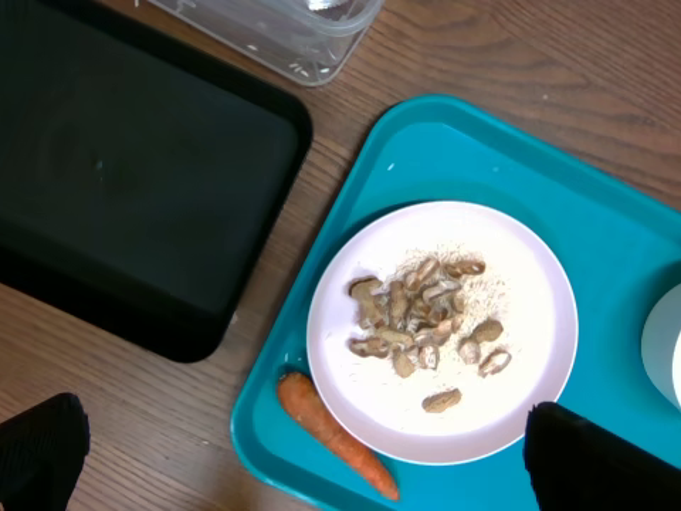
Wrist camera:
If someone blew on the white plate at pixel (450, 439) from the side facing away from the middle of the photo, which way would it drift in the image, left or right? left
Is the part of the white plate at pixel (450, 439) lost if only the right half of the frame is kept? no
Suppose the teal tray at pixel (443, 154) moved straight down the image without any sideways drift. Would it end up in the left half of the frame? no
